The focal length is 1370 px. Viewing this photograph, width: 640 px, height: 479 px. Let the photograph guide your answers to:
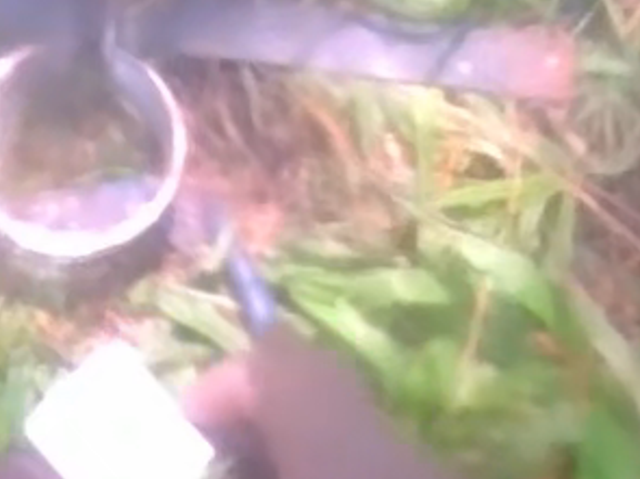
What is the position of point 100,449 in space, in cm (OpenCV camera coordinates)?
(-6.4, 6.2, 40.3)

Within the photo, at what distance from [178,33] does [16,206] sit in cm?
9.5

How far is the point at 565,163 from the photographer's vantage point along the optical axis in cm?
56.4

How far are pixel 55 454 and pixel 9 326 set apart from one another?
0.133 m

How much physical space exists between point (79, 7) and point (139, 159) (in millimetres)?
65

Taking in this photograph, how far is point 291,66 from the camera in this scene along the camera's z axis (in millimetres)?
556

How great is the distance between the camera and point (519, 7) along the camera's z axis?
57.0 cm

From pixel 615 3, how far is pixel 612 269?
0.108m

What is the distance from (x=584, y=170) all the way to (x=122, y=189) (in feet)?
0.602

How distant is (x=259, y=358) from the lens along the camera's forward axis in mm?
378

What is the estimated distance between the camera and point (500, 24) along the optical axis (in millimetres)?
571

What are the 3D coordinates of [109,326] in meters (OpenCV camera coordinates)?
(-0.081, 0.034, 0.527)

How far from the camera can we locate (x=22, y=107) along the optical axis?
1.734 ft

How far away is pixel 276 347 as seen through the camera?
0.376 meters

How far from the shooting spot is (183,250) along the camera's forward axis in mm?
535

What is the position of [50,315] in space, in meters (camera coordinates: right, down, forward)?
(-0.102, 0.030, 0.519)

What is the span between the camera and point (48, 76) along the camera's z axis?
0.530 meters
